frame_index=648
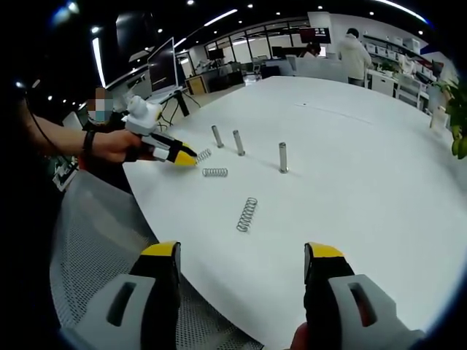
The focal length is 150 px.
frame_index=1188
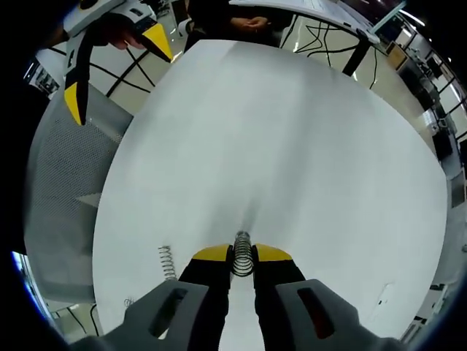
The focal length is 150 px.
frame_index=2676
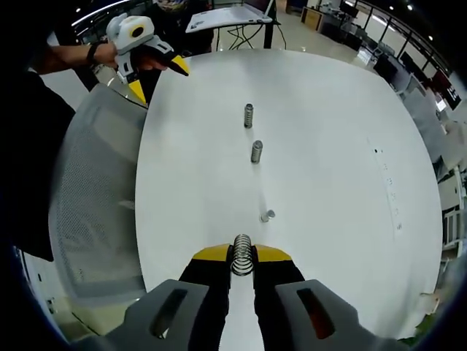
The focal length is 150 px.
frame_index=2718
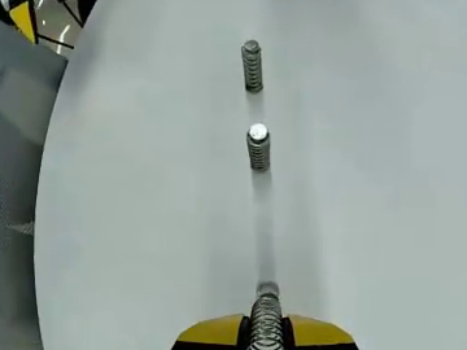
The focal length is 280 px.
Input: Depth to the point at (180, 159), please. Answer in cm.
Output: 23.9 cm.
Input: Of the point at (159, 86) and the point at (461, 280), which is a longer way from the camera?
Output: The point at (159, 86).
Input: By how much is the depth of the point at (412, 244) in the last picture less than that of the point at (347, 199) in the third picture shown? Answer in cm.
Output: 6.2 cm.
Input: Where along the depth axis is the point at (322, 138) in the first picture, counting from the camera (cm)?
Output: 32.1 cm.
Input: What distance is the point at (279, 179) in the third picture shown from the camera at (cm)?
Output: 26.7 cm.
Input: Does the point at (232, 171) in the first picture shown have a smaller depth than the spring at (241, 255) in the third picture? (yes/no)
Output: No.
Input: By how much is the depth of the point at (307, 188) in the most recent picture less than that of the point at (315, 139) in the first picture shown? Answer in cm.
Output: 10.8 cm.
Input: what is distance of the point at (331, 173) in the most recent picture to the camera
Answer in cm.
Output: 22.0 cm.
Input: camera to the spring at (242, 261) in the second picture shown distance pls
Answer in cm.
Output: 9.9 cm.
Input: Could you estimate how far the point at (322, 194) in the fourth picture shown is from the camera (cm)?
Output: 21.5 cm.
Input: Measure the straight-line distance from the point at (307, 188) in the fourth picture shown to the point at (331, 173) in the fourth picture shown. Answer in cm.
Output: 2.5 cm.
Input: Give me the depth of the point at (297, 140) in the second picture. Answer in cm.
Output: 20.4 cm.
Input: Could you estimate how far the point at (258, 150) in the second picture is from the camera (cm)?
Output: 20.1 cm.
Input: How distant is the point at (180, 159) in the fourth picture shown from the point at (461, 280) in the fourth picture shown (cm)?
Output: 28.3 cm.
